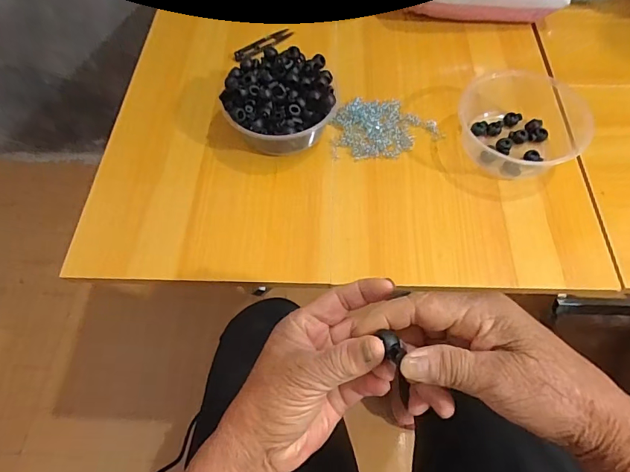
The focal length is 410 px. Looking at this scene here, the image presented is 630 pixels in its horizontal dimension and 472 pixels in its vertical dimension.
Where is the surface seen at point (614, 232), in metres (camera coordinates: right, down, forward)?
(0.330, -0.004, 0.456)

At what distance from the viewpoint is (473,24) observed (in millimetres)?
631

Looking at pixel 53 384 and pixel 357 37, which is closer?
pixel 357 37

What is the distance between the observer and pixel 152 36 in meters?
0.66

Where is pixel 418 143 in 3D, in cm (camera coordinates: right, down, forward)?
(13.1, -11.8, 52.7)

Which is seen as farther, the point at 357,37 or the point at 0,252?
the point at 0,252

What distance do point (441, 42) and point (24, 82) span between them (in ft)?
3.08

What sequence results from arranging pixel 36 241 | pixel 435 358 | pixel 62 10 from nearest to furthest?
pixel 435 358 < pixel 62 10 < pixel 36 241

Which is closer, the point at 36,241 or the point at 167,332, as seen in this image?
the point at 167,332

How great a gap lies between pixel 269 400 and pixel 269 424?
1.3cm

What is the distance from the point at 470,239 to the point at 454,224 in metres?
0.02

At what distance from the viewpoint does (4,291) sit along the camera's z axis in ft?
3.39

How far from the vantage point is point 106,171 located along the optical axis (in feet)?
1.70

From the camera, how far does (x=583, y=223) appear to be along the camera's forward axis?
1.515 feet

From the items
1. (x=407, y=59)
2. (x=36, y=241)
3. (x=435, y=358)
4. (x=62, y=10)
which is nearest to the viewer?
(x=435, y=358)

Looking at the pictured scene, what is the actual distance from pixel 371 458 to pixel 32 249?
0.96 m

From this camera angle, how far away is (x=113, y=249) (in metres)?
0.47

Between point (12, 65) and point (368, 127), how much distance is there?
2.937 ft

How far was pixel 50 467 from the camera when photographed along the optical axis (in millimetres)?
836

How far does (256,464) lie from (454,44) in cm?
61.1

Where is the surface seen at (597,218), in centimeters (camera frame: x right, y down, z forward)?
(31.8, -2.0, 46.6)

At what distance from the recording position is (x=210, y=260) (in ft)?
1.52

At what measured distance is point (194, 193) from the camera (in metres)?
0.51
